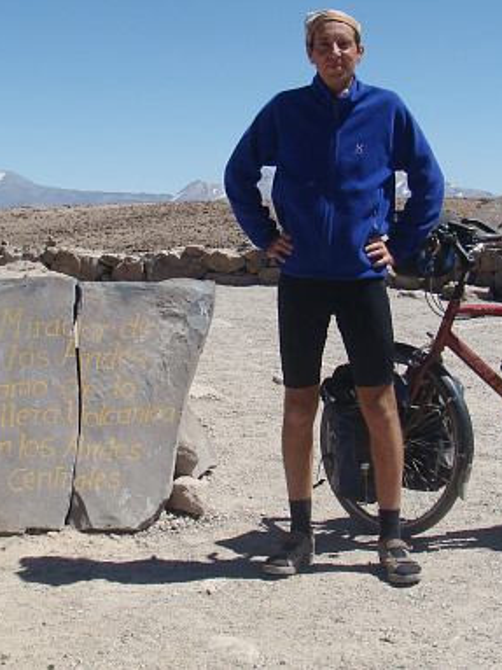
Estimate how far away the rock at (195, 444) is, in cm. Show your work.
Opposite edges: (188, 401), (183, 477)
Physical size ≈ 36.8 cm
Apparent size = √((188 − 183)² + (477 − 401)²) = 76 px
Focal length ≈ 950 px
Distance = focal length × physical size ÷ apparent size = 950 × 36.8 ÷ 76 = 460.0 cm
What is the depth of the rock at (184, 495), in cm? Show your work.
Opposite edges: (186, 476), (186, 516)
Physical size ≈ 17.8 cm
Apparent size = 516 − 476 = 40 px
Distance = focal length × physical size ÷ apparent size = 950 × 17.8 ÷ 40 = 422.8 cm
